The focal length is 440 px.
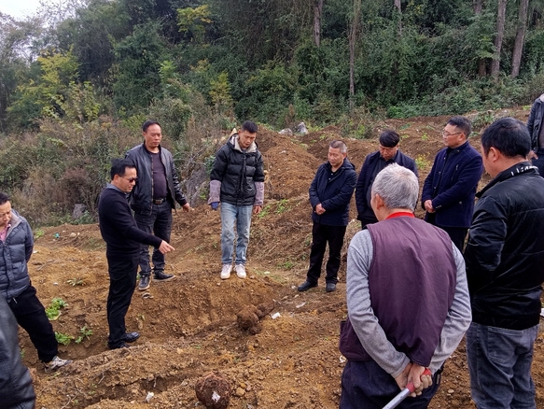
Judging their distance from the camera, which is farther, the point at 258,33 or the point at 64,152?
the point at 258,33

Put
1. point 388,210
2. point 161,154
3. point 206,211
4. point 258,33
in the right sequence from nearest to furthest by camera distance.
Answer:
point 388,210 → point 161,154 → point 206,211 → point 258,33

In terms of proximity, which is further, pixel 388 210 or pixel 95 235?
pixel 95 235

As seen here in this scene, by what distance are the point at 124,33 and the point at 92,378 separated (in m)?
25.8

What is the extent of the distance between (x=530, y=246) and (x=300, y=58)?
1961cm

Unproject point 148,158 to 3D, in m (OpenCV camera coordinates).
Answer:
(-1.51, -0.56, 5.38)

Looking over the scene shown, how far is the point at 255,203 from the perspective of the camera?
5614 millimetres

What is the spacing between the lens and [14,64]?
27951mm

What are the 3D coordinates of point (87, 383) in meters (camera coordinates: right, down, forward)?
(-1.59, 1.54, 3.71)

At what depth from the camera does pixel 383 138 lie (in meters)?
4.58

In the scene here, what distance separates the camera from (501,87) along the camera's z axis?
14.8m

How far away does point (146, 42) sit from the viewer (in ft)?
77.9

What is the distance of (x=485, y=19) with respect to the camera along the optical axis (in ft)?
53.1

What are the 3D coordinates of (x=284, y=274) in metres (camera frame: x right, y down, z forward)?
(0.18, 1.04, 6.48)

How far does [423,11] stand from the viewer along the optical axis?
62.6 ft

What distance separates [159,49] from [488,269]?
956 inches

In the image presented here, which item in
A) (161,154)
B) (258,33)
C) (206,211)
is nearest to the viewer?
(161,154)

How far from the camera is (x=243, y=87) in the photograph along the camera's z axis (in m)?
21.5

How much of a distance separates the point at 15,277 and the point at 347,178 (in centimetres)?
347

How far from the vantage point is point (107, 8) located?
2602cm

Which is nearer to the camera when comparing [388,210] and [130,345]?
[388,210]

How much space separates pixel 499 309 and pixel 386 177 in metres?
0.92

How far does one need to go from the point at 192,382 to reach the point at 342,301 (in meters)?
2.15
